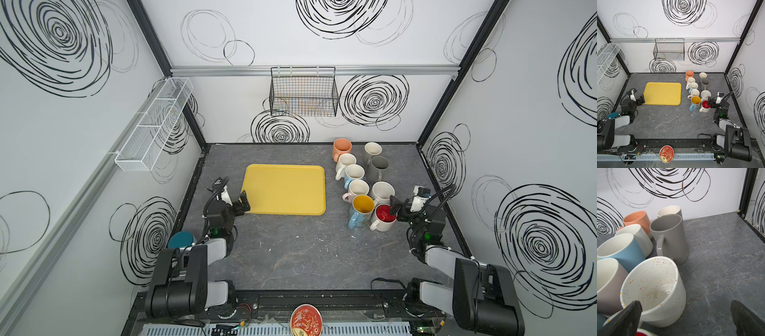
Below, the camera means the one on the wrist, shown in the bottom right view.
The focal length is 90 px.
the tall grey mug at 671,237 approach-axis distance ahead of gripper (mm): 138
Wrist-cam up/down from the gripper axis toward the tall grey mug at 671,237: up
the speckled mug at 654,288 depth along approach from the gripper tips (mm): 98
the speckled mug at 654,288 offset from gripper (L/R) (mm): left: 70
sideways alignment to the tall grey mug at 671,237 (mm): left: 31
